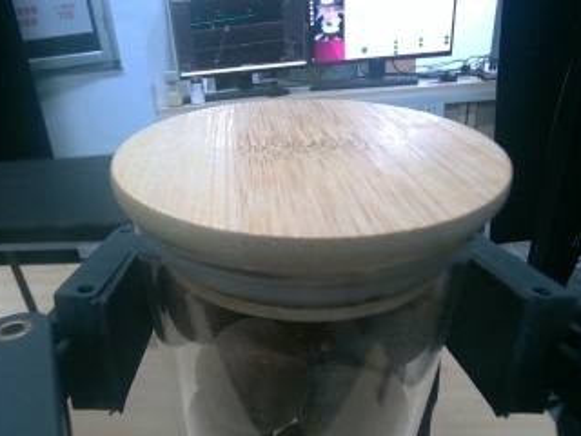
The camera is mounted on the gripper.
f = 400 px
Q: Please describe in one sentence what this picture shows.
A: A clear jar with a round wooden lid is positioned between two dark gripper jaws, with computer monitors on a desk in the background.
Q: Say how far the spot at (120, 24) is from the round bamboo lid at (311, 178). A rough figure will do. Reply in plain English.
A: Roughly 170 cm.
Q: how far away is the spot at (285, 393) from the camera in this shot
A rough figure will do. Reply in plain English.
A: Close to 7 cm.
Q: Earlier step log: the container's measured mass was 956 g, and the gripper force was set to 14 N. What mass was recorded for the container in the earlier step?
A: The recorded mass of the container was 956 g.
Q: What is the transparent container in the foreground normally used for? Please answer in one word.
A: Storage
Q: Distance between the spot at (285, 393) and the spot at (49, 266) please
A rough figure will do. Reply in plain English.
A: It comes to 68 cm.
Q: I need to know if the spot at (49, 266) is closer than 80 cm to the camera.
A: yes
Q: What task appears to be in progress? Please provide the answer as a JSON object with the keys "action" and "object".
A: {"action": "grasping", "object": "lidded jar"}
